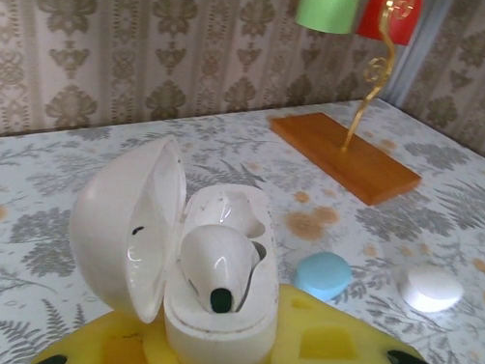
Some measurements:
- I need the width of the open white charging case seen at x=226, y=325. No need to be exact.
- 0.04 m
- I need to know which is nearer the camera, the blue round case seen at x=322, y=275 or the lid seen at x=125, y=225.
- the lid
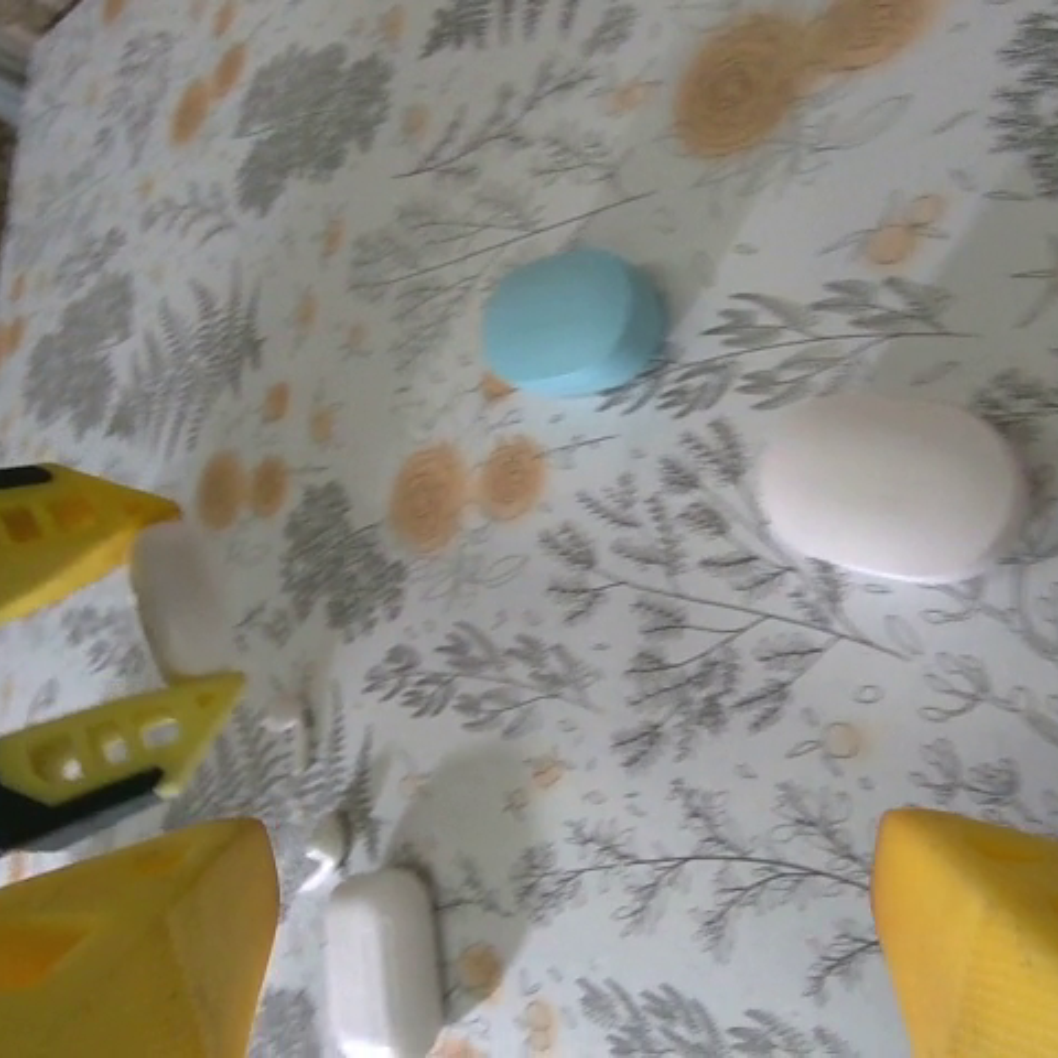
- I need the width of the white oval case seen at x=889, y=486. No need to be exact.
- 0.04 m
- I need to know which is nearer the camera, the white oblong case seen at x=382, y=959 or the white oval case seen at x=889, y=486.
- the white oval case
